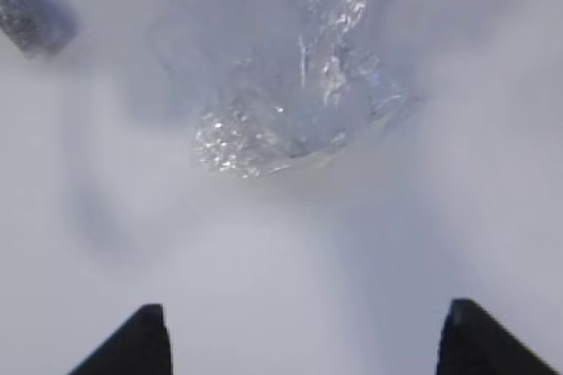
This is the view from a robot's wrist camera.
(1) Robot: what's my move to the crumpled plastic sheet near column 293, row 66 in my own frame, on all axes?
[A] left 0.1cm, up 2.2cm, forward 10.6cm
[B] left 0.1cm, down 2.2cm, forward 10.6cm
Solution: A
